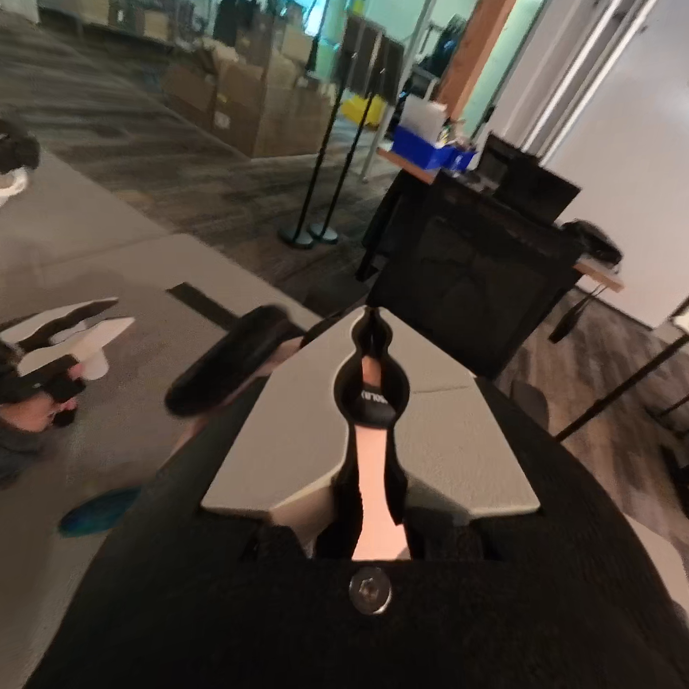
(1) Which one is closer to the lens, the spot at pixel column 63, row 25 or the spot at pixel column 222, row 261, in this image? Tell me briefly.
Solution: The spot at pixel column 222, row 261.
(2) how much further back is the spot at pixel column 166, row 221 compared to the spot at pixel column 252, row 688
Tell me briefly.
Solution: Roughly 2.06m farther from the camera.
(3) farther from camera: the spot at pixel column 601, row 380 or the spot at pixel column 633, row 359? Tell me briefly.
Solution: My answer is the spot at pixel column 633, row 359.
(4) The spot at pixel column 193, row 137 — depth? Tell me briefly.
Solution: The camera is 3.16m from the spot at pixel column 193, row 137.
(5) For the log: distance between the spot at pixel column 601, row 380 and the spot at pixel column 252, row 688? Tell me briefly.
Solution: They're about 3.28m apart.
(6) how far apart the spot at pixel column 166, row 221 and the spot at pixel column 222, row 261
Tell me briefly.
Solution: They're about 1.57m apart.
